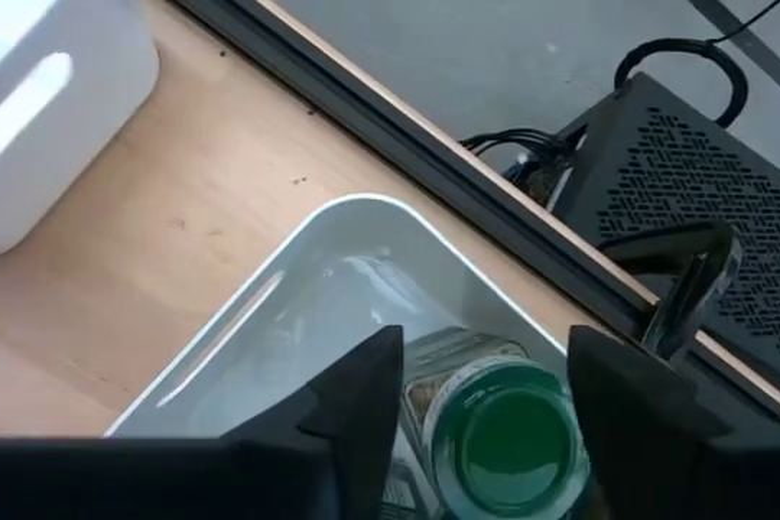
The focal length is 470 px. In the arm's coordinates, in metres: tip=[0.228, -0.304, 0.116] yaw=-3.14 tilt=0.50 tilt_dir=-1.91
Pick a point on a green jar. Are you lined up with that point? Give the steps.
Green jar: at (514, 442)
Where the gripper would land: (419, 327)
Gap right in the image ≈ 0.010 m
Gap up in the image ≈ -0.026 m
Image right, in the arm's axes = (cos(yaw), sin(yaw)) = (cos(-3.14), sin(-3.14)) = (-1.000, -0.002)
Image up, in the arm's axes = (-sin(yaw), cos(yaw)) = (0.002, -1.000)
Move = gap right × image right + gap up × image up = 0.010 × (-1.000, -0.002) + (-0.026) × (0.002, -1.000) = (-0.010, 0.026) m
New position = tip + move = (0.228, -0.304) + (-0.010, 0.026) = (0.218, -0.278) m
Distance to move = √((-0.010)² + 0.026²) = 0.028 m
Lined up (within 0.02 m)? 0.028 ≥ 0.02, so no
